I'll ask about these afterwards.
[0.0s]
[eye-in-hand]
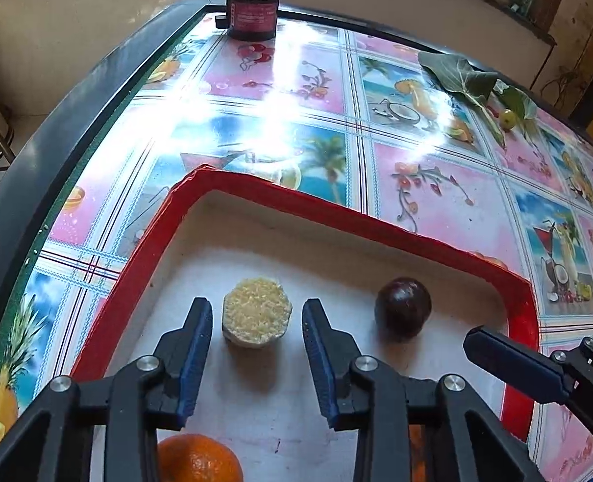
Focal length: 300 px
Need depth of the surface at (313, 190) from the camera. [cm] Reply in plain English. The surface at (313, 190) sits about 17.3 cm away.
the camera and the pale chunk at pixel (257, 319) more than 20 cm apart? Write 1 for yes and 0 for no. 0
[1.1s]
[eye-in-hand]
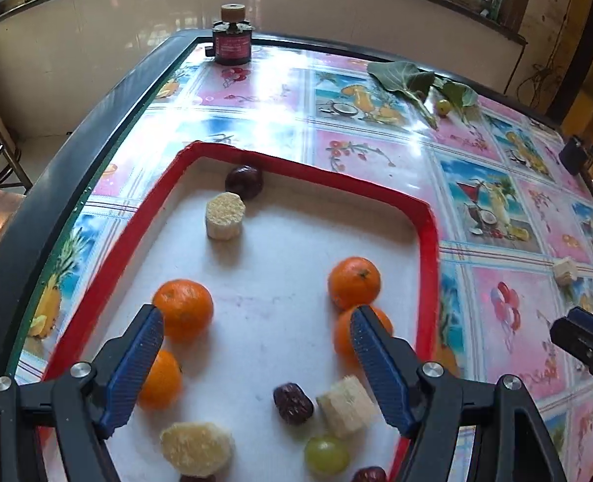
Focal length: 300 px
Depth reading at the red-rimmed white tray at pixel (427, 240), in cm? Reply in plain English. The camera is 20.6 cm from the red-rimmed white tray at pixel (427, 240).
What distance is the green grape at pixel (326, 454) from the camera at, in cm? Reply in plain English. Estimated at 12.2 cm.
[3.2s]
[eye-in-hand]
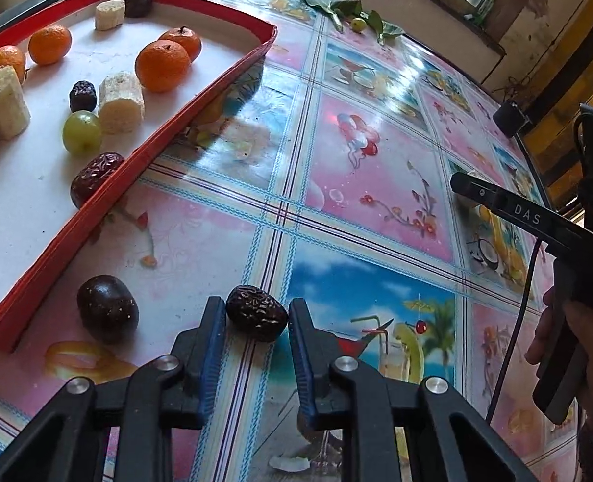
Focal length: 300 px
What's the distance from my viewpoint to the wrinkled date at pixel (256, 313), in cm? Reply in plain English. That's 11.3 cm.
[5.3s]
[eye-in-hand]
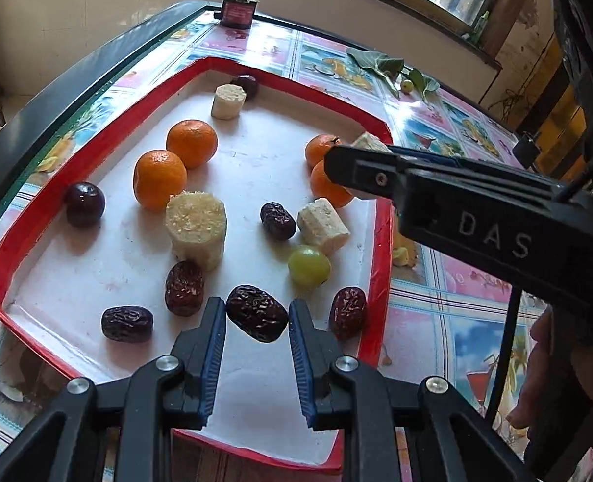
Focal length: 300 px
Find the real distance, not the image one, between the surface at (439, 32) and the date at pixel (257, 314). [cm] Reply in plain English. I get 136.7 cm.
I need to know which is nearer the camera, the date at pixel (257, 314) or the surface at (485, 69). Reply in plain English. The date at pixel (257, 314) is nearer.
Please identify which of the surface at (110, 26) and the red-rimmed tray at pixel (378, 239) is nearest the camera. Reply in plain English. The red-rimmed tray at pixel (378, 239) is the nearer one.
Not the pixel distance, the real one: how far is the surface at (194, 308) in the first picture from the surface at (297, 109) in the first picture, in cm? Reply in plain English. Best guess: 16.4 cm.
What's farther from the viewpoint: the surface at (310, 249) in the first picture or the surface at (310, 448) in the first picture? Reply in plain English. The surface at (310, 249) in the first picture.
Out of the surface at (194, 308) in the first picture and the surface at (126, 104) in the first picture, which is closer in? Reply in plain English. the surface at (194, 308) in the first picture
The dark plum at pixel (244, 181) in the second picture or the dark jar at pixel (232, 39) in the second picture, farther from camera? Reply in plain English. The dark jar, by depth.
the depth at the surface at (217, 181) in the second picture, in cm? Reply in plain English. I'd estimate 22.9 cm.
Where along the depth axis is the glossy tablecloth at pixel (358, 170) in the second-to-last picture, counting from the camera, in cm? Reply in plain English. 19.5 cm.
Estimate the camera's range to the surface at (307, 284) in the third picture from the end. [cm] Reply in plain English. Estimated at 19.2 cm.
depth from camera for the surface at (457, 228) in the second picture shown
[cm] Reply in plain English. About 24.3 cm from the camera.
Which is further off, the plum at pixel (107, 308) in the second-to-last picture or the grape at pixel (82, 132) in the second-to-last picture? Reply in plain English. My answer is the grape.
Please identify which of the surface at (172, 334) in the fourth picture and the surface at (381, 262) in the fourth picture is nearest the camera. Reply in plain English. The surface at (172, 334) in the fourth picture, it seems.
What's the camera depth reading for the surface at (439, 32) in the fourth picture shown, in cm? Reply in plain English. 93.8 cm.
